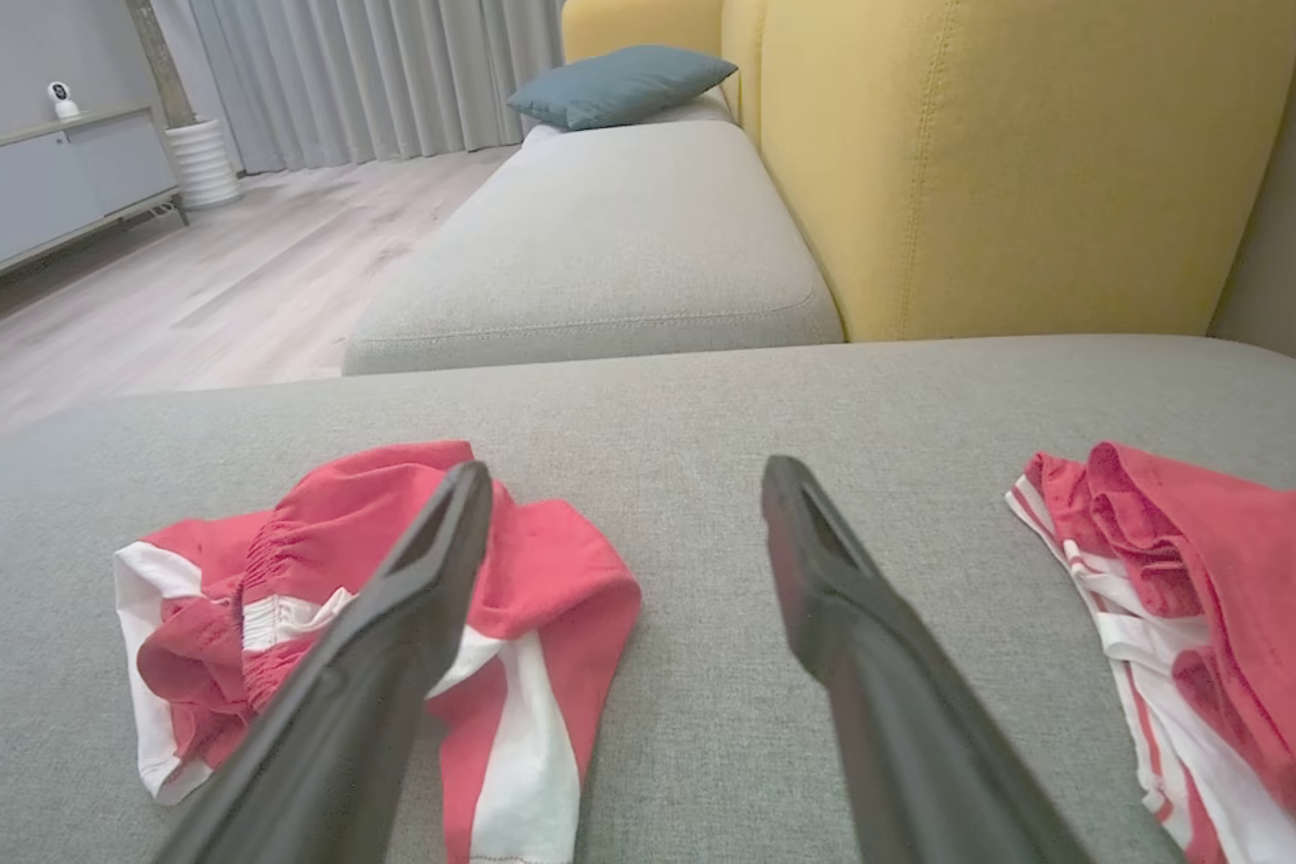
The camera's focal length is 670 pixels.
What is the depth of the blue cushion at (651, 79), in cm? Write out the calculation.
Real size: about 53.3 cm
Endpoints: (525, 114), (722, 60)
Size in the image = sqrt((722 - 525)^2 + (114 - 60)^2) = 204 px
Distance = focal length * real size / size in the image = 670 * 53.3 / 204 = 175.1 cm
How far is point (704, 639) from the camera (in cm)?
28.5
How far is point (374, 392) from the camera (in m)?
0.530
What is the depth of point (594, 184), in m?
1.070
